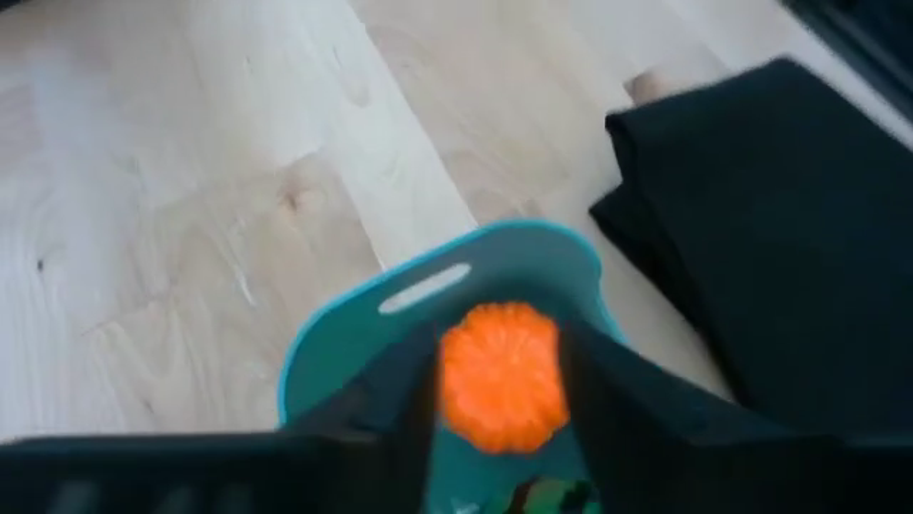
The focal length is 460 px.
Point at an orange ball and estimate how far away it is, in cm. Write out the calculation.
Pixel: (502, 374)
Edge pixels: (502, 303), (502, 453)
Apparent size = 453 - 303 = 150 px
Real size: about 4.7 cm
Distance = focal length * real size / apparent size = 460 * 4.7 / 150 = 14.4 cm
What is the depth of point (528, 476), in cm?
16.3
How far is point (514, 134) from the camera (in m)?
0.22
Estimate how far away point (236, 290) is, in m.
0.21
